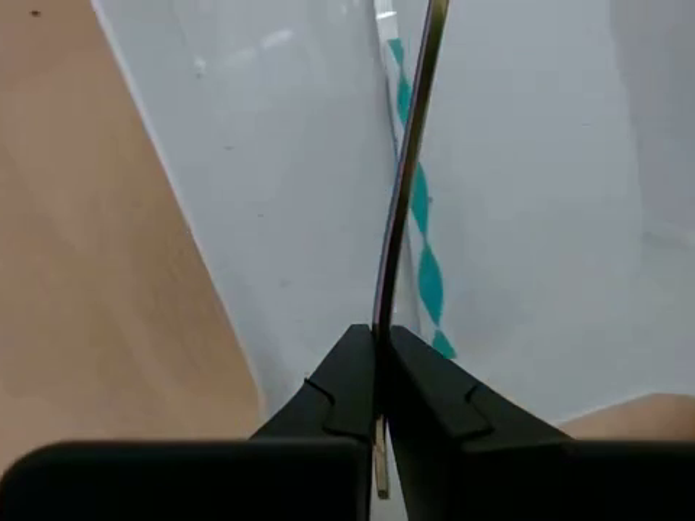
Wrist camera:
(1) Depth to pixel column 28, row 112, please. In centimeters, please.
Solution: 13.8
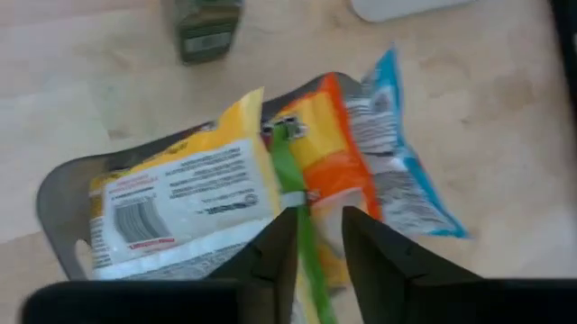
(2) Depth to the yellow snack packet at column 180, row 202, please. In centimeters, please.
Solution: 12.7
